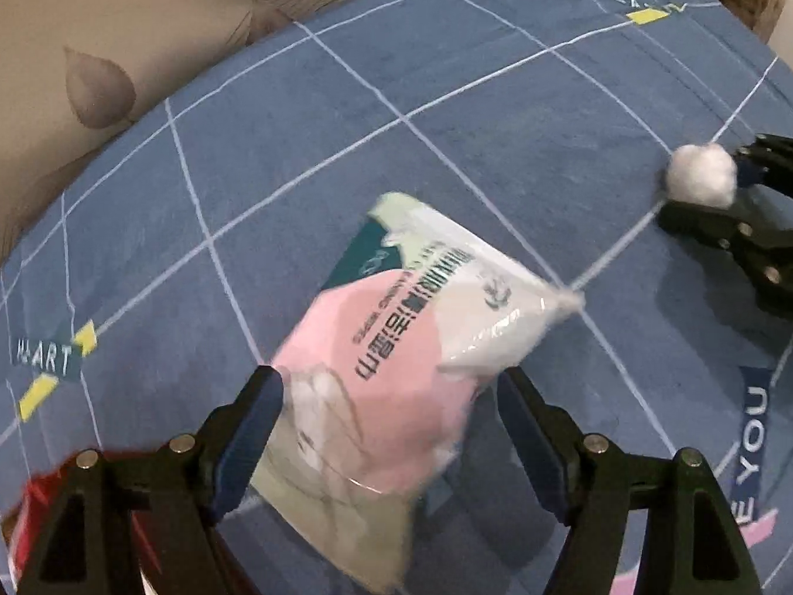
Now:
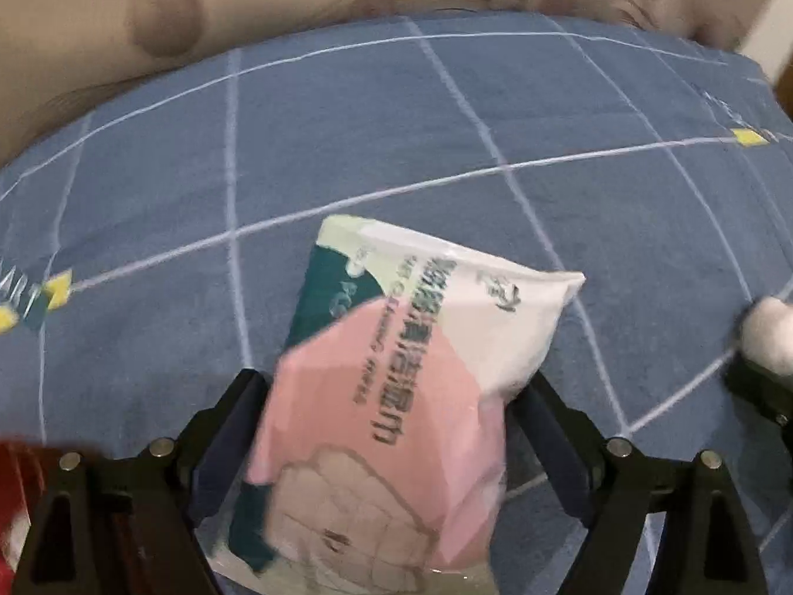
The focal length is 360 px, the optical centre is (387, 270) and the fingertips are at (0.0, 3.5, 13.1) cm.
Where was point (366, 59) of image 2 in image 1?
[272, 69]
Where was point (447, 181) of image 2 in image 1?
[358, 145]
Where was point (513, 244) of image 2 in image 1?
[422, 173]
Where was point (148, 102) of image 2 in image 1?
[109, 167]
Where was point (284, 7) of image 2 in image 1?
[196, 50]
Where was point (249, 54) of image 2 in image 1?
[178, 98]
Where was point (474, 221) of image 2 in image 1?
[386, 168]
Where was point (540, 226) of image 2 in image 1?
[442, 153]
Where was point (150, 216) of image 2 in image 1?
[141, 251]
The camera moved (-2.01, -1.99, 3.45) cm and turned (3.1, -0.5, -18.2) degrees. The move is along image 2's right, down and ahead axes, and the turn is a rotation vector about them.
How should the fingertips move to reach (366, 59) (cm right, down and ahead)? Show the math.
Match in image 1: (272, 69)
Lens distortion: too large to triangulate
Depth by eye ≈ 19.6 cm
Right of the camera ≈ -1.3 cm
Down from the camera ≈ -13.1 cm
From the fingertips = (right, down, depth) − fingertips = (-1.3, -13.1, 19.6) − (0.0, 3.5, 13.1) = (-1.3, -16.6, 6.5) cm
Between the fingers? no
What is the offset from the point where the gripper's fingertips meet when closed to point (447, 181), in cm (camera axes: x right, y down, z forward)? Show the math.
Match in image 1: (358, 145)
Lens distortion: small
Corrected for the turn = (358, 145) rotated by (-3.1, 0.5, 18.2) degrees = (398, 164)
Disparity in x = 398 − 447 = -49 px
Pixels from centre = 398 − 387 = 11 px
Depth = (focal length × move right − pixels from centre × move ahead) / disparity = (360 × (-2.01) − 11 × 3.45) / (-49) = (-723.6 − 37.95) / (-49) = -761.55 / (-49) = 15.5 cm
Right of the camera ≈ 2.7 cm
Down from the camera ≈ -4.0 cm
From the fingertips = (right, down, depth) − fingertips = (2.7, -4.0, 15.5) − (0.0, 3.5, 13.1) = (2.7, -7.5, 2.4) cm
Between the fingers? no
